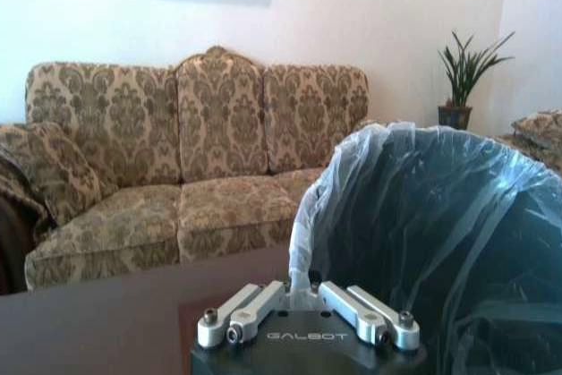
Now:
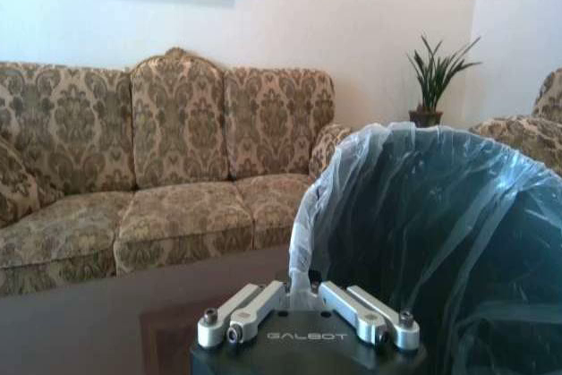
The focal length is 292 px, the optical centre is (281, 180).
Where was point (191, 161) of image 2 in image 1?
[234, 156]
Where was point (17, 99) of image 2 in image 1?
[76, 98]
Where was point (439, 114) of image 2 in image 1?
[469, 109]
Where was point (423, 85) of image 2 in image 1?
[453, 80]
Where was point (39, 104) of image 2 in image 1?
[96, 102]
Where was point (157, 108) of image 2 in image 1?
[202, 105]
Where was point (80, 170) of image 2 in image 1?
[133, 164]
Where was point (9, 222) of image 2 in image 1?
[80, 212]
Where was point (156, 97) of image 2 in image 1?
[201, 94]
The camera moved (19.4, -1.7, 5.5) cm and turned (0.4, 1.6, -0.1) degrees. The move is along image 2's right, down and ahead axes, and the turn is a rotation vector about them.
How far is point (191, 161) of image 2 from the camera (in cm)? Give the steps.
Match in image 1: (234, 156)
Lens distortion: small
With the camera's turn undone = (234, 156) rotated by (-0.4, -1.6, 0.1) degrees = (226, 158)
Disparity in x = 226 - 191 = 35 px
Pixels from centre = 226 - 281 = -55 px
Depth = (focal length * move right - pixels from centre * move ahead) / disparity = (292 * 19.4 - (-55) * 5.5) / 35 = (5664.8 - (-302.5)) / 35 = 5967.3 / 35 = 170.5 cm
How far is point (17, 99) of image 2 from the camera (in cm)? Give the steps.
Match in image 1: (76, 98)
Lens distortion: small, but non-square pixels can throw off triangulation
Depth ≈ 145.7 cm
